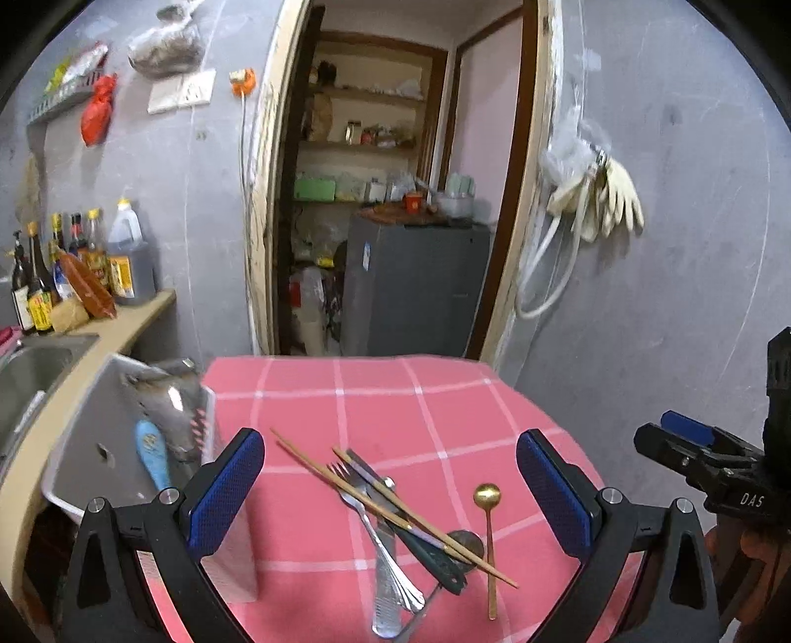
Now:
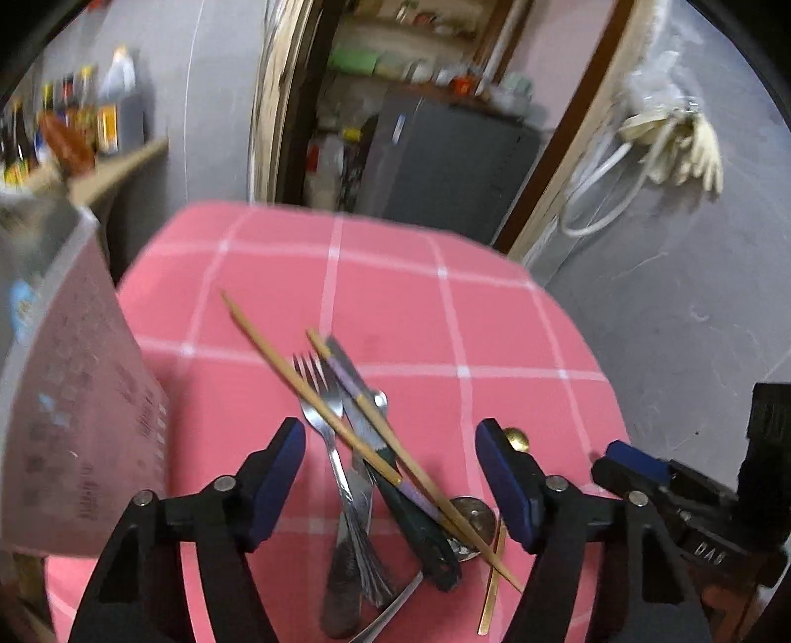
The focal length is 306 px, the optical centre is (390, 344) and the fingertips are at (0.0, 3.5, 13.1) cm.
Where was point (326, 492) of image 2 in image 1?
[363, 543]
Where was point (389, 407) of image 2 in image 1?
[395, 487]
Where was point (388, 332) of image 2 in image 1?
[387, 439]
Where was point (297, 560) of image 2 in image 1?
[352, 587]
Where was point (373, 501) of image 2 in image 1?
[396, 544]
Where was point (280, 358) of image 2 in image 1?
[318, 466]
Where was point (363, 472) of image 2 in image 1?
[385, 528]
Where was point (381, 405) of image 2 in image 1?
[390, 486]
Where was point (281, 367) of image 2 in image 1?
[321, 471]
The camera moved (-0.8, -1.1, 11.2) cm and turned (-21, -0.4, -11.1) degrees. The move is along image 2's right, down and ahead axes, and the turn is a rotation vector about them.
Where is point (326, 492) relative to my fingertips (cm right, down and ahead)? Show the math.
Same point in image 1: (363, 543)
Lens distortion: too large to triangulate
Estimated depth ≈ 15.9 cm
Right of the camera ≈ -3.7 cm
Down from the camera ≈ 8.6 cm
From the fingertips = (right, down, depth) - fingertips = (-3.7, 8.6, 15.9) - (0.0, 3.5, 13.1) = (-3.7, 5.1, 2.8) cm
If I closed now, would that point be between the fingertips? no
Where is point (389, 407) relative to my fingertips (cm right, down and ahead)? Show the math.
Same point in image 1: (395, 487)
Lens distortion: too large to triangulate
Estimated depth ≈ 19.8 cm
Right of the camera = (x - centre x) × depth / focal length = (389 - 390) × 19.8 / 306 = -0.1 cm
Down from the camera = (y - centre y) × depth / focal length = (407 - 344) × 19.8 / 306 = 4.1 cm
From the fingertips = (right, down, depth) - fingertips = (-0.1, 4.1, 19.8) - (0.0, 3.5, 13.1) = (-0.1, 0.6, 6.7) cm
If I closed now, would that point be between the fingertips? no
